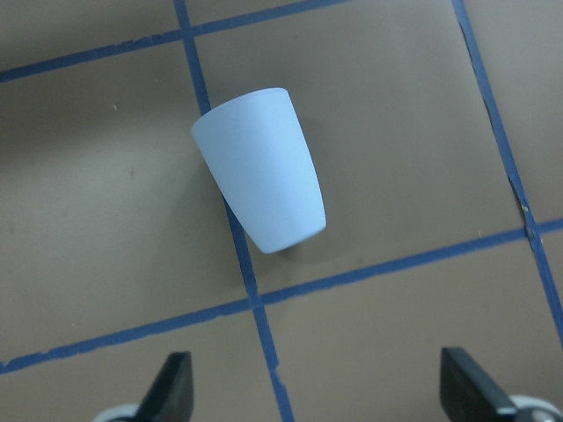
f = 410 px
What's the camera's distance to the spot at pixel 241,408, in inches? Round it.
13 in.
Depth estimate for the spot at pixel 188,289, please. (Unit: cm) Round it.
33 cm.
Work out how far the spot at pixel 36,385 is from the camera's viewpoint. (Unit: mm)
326 mm.
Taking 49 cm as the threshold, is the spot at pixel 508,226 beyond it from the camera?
No.
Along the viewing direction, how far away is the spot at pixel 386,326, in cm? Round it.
33 cm.
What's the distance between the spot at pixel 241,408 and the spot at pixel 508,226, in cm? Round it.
27 cm.
